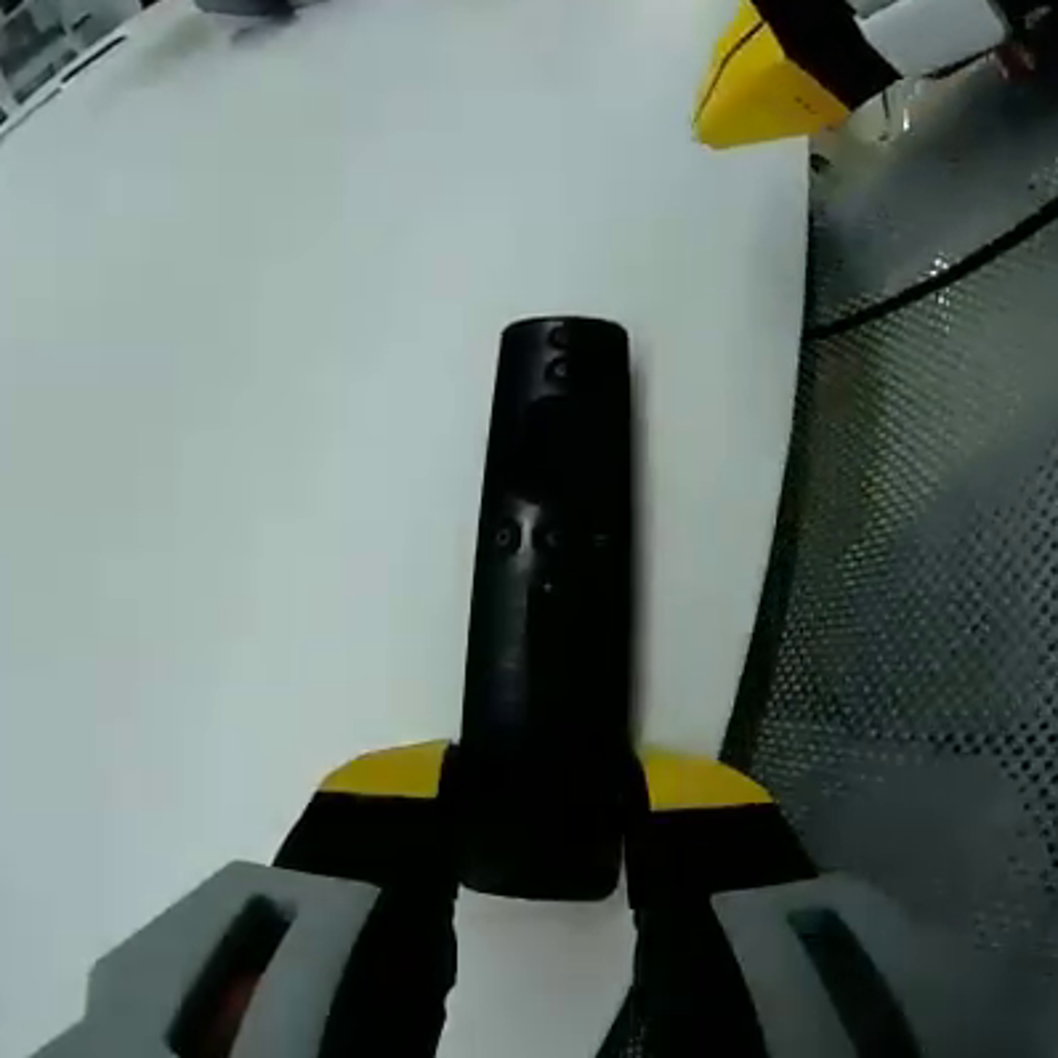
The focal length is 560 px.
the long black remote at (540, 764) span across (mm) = 34
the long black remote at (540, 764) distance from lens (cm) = 10.1
